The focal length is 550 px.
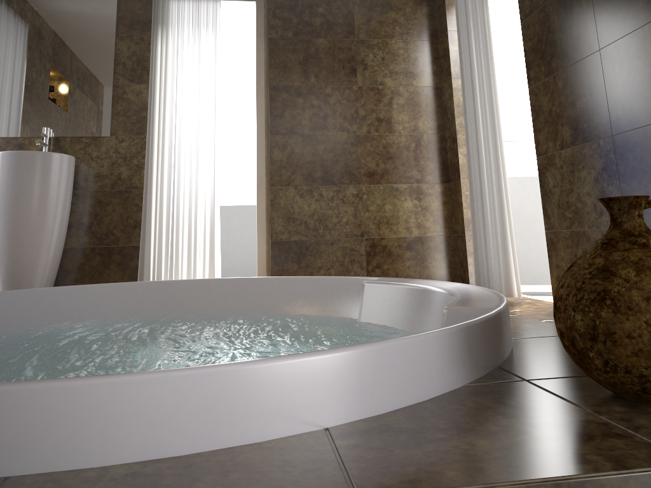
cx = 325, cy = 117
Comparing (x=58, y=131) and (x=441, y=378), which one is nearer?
(x=441, y=378)

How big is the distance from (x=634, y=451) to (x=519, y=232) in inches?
124

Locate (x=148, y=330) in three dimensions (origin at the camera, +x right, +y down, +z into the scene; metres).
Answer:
(-0.57, 0.69, 1.77)

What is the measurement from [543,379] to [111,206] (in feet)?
10.5

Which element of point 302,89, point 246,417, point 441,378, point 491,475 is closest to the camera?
point 491,475

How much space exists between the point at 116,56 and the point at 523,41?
2.63 meters

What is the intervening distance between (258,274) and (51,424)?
3194 mm

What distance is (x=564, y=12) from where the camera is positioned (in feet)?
8.19

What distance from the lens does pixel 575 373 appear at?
880mm

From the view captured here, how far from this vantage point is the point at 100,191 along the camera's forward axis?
11.7 feet

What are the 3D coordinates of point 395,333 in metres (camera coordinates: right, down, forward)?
(0.20, 0.63, 1.60)

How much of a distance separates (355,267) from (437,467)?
3.20 meters

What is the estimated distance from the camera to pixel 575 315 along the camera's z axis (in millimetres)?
737

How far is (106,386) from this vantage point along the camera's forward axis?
59 centimetres

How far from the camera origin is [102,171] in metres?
3.58

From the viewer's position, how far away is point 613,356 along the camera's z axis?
0.69m

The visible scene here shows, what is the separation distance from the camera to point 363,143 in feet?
12.7

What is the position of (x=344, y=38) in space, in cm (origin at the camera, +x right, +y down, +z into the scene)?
(14, -58, 403)

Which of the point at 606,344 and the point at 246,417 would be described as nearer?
the point at 246,417

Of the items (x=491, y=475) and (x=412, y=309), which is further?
(x=412, y=309)

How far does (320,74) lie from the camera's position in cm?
394

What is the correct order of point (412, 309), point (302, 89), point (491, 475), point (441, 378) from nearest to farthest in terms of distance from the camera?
point (491, 475) → point (441, 378) → point (412, 309) → point (302, 89)

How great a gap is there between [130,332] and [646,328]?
1.50 meters
